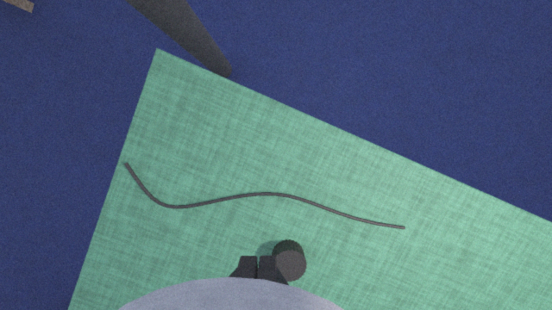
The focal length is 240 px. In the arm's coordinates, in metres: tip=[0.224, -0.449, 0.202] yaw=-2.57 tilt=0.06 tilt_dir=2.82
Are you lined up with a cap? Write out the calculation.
Cap: at (290, 259)
Going straight down, the gripper lands at: (264, 167)
Error right in the picture ≈ 0.036 m
Error up in the picture ≈ -0.136 m
Picture right, in the arm's axes = (cos(yaw), sin(yaw)) = (cos(-2.57), sin(-2.57)) = (-0.841, -0.541)
Picture up, in the arm's axes = (-sin(yaw), cos(yaw)) = (0.541, -0.841)
Move = error right × picture right + error up × picture up = 0.036 × (-0.841, -0.541) + (-0.136) × (0.541, -0.841) = (-0.104, 0.095) m
Target = tip + move = (0.224, -0.449) + (-0.104, 0.095) = (0.120, -0.354) m
Distance to move = √((-0.104)² + 0.095²) = 0.141 m
Lined up (within 0.02 m)? 0.141 ≥ 0.02, so no
